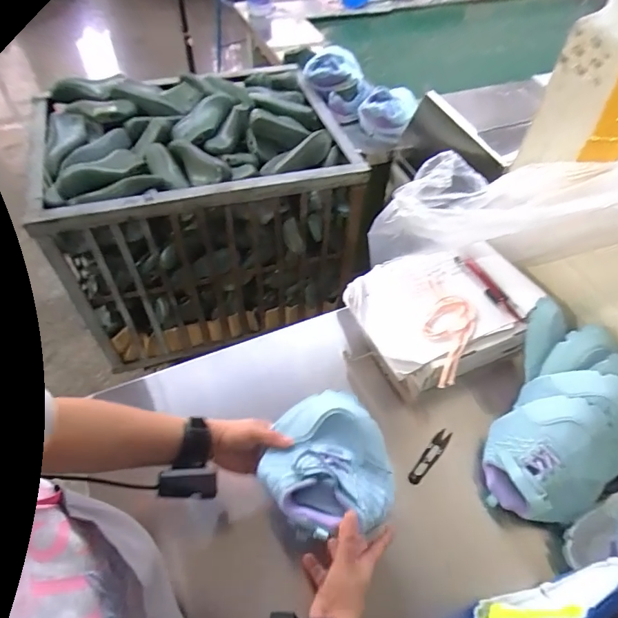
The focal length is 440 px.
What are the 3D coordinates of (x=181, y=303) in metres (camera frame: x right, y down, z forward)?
(-0.388, -0.016, 1.346)

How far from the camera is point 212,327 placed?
1428mm

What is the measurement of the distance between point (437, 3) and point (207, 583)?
253.7cm

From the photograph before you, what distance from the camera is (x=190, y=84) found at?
134.1 centimetres

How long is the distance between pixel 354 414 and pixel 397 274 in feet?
0.967

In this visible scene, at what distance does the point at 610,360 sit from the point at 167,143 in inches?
43.40

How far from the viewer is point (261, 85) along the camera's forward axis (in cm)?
142.1

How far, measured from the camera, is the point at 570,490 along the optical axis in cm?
59.5

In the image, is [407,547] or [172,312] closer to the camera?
[407,547]

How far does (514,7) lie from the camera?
2.100 m

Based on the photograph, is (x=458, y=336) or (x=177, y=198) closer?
(x=458, y=336)

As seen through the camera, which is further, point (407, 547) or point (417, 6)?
point (417, 6)

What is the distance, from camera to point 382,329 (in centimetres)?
72.2

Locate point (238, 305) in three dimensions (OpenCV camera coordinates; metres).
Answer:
(-0.226, -0.012, 1.412)

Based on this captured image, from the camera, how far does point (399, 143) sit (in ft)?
4.215

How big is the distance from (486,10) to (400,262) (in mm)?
1887

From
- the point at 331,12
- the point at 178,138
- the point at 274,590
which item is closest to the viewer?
the point at 274,590

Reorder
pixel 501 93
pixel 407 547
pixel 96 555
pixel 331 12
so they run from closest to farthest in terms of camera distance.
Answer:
pixel 96 555 → pixel 407 547 → pixel 501 93 → pixel 331 12

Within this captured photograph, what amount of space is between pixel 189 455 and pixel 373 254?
0.487 m

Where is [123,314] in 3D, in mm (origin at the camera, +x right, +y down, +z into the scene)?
(-534, 17, 1273)

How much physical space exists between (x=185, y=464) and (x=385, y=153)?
1081 mm

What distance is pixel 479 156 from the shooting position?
3.613ft

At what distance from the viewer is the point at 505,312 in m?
0.736
